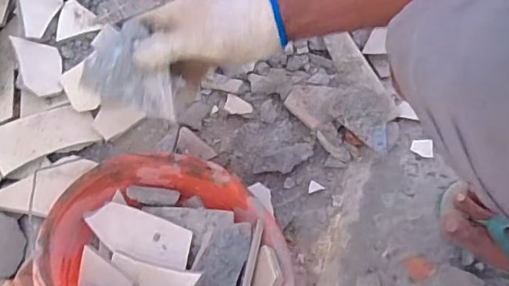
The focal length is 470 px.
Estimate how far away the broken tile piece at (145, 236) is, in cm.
50.6
